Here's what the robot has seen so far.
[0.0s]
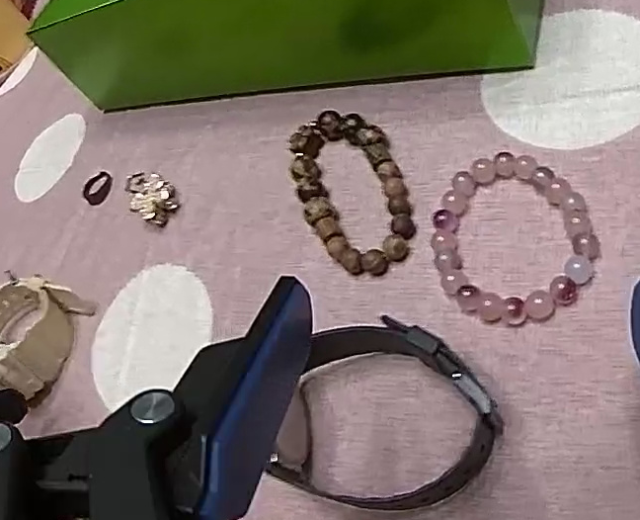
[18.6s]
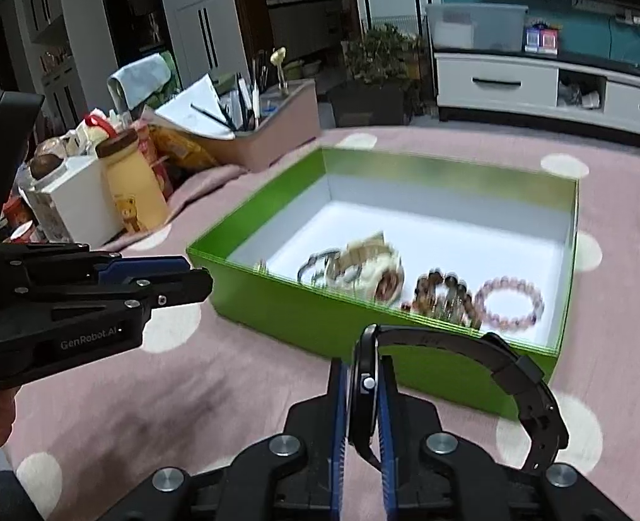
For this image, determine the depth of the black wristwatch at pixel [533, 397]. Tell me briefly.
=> Its depth is about 4.5 inches.
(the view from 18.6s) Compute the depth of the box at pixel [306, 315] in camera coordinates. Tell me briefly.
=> 10.0 inches.
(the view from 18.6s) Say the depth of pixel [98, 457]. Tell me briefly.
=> Its depth is about 9.3 inches.
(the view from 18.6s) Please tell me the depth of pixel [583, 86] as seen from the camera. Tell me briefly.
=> It's about 55.5 inches away.
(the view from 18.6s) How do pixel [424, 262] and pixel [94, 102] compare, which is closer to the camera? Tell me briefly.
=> That would be pixel [424, 262].
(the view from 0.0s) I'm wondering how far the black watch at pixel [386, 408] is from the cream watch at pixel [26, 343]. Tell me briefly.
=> approx 6.7 inches
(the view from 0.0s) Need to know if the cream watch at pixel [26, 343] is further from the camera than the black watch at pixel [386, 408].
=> Yes.
